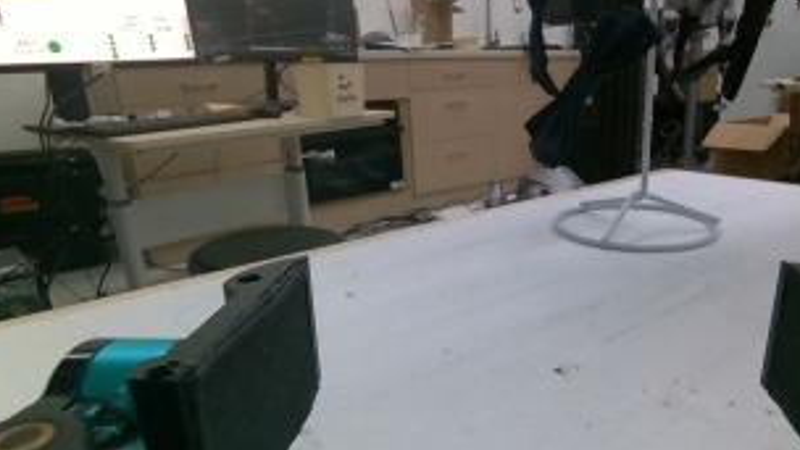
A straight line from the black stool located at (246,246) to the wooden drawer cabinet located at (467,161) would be 207.5 centimetres long.
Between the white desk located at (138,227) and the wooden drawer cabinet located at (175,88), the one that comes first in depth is the white desk.
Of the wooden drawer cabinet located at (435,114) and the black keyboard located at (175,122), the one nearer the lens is the black keyboard.
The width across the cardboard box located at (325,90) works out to 18.1 centimetres.
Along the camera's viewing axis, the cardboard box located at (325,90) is 155.7 centimetres out.
